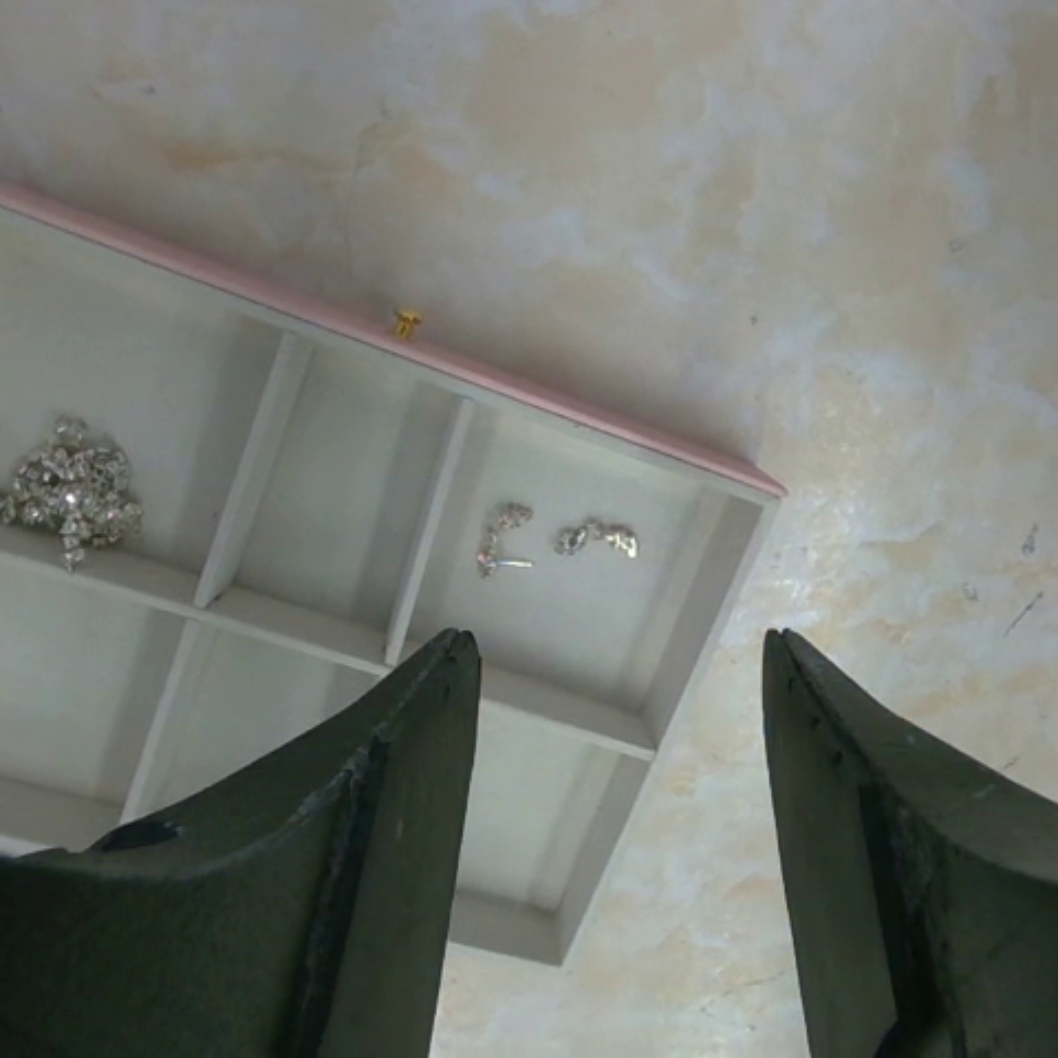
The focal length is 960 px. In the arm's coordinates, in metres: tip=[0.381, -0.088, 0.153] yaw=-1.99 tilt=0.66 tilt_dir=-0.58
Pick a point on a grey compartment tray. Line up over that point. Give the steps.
Grey compartment tray: at (294, 607)
Spot straight below the gripper: (560, 497)
Error right in the image ~ -0.077 m
Error up in the image ~ -0.030 m
Image right, in the arm's axes = (cos(yaw), sin(yaw)) = (cos(-1.99), sin(-1.99)) = (-0.407, -0.913)
Image up, in the arm's axes = (-sin(yaw), cos(yaw)) = (0.913, -0.407)
Move = error right * image right + error up * image up = -0.077 * (-0.407, -0.913) + (-0.030) * (0.913, -0.407) = (0.004, 0.083) m
Target = tip + move = (0.381, -0.088) + (0.004, 0.083) = (0.385, -0.005) m
Distance to move = sqrt(0.004**2 + 0.083**2) = 0.083 m
Lined up already (within 0.02 m)? 0.083 >= 0.02, so no
